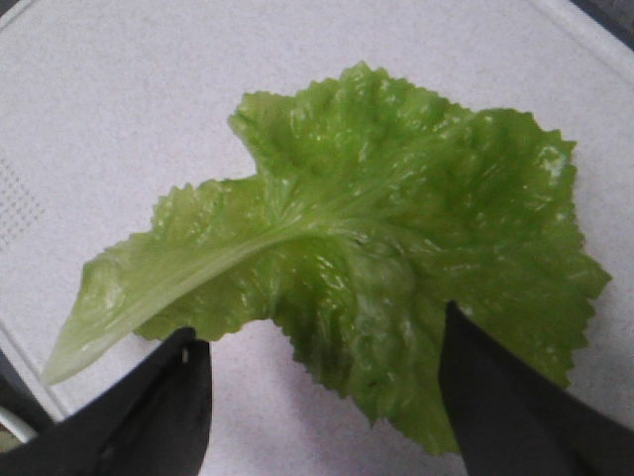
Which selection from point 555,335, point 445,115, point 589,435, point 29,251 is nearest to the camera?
point 589,435

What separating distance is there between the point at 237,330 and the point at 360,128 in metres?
0.080

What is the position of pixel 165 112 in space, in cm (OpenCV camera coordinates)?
(-5.8, -4.5, 19.2)

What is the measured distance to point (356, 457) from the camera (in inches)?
6.42

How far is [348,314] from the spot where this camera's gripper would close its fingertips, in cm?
4.0

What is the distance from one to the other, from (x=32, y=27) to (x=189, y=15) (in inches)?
2.64

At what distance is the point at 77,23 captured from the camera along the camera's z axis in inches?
7.95

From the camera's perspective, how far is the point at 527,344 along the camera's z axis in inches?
5.63

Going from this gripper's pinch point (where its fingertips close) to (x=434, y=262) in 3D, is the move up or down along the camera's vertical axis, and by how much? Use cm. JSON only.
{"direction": "up", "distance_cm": 2.1}

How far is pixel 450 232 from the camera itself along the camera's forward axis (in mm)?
152

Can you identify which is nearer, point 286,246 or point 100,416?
point 100,416

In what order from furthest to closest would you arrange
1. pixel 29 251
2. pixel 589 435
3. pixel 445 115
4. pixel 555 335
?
pixel 29 251
pixel 445 115
pixel 555 335
pixel 589 435

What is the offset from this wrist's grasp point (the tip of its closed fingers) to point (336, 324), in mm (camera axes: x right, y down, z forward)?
(4, 0, 42)

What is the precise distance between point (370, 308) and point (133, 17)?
0.499 ft

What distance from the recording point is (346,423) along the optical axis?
0.543ft

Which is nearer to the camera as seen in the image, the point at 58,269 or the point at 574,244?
the point at 574,244

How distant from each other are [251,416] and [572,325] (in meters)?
0.107

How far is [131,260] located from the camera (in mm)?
158

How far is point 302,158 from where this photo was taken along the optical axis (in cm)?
16.9

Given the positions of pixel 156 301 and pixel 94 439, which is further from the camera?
pixel 156 301

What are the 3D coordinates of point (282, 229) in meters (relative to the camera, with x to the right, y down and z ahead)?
(-0.010, 0.001, 0.160)

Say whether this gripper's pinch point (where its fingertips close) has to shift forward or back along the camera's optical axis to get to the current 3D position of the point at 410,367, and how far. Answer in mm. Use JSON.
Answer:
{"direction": "forward", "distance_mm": 22}

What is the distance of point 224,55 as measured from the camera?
0.193 meters

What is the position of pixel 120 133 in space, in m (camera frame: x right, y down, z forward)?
(-0.076, -0.036, 0.192)

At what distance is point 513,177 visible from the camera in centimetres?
15.7

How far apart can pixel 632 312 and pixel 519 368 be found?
10.0 centimetres

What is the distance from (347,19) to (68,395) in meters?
0.173
